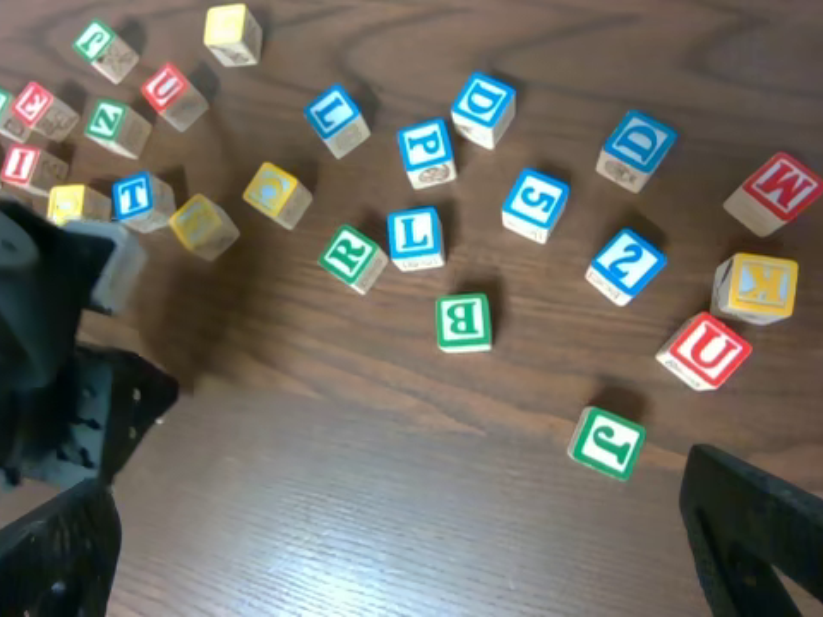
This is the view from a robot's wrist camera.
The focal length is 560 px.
> If a horizontal line swept down the image from its top edge, which would it touch first, the block @ (638, 144) or the cube @ (628, 264)?
the block
> If a grasp were aimed at the exact centre of this view, on which side of the cube @ (628, 264) would the gripper close, right or left?
left
> Which side of the gripper, right or left, faces toward the block @ (638, 144) in the camera image?
right
